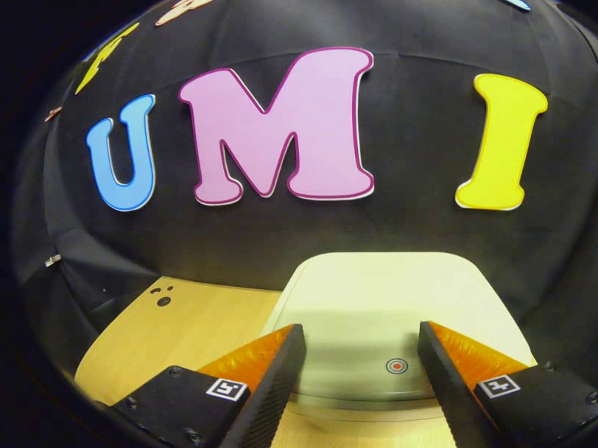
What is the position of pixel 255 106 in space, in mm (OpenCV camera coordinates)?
(-82, -210, 333)

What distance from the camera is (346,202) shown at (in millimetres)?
392

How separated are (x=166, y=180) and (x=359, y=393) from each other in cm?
52.4

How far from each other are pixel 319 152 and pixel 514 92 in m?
0.354

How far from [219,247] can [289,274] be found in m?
0.181

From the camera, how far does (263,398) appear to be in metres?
0.066

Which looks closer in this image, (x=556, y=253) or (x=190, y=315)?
(x=556, y=253)

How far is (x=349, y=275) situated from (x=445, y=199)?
0.253 meters

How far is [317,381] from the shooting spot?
114mm

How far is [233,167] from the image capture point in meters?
0.400

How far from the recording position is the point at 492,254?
37.3 cm

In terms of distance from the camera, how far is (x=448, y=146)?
0.296m

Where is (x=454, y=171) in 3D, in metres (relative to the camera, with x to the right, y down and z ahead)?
(0.244, -0.102, 0.314)

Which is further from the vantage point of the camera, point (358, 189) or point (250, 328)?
point (250, 328)

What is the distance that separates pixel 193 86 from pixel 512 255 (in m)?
0.765

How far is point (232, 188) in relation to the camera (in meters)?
0.424

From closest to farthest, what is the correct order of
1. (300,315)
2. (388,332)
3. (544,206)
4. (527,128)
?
(388,332)
(300,315)
(527,128)
(544,206)

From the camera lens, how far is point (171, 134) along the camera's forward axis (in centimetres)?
39.1

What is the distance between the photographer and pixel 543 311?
0.335 meters

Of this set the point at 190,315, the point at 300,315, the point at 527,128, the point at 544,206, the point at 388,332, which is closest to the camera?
the point at 388,332

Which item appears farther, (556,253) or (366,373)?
(556,253)

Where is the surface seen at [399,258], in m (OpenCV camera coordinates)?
(0.111, 0.044, 0.243)

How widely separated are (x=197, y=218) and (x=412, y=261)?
17.22 inches
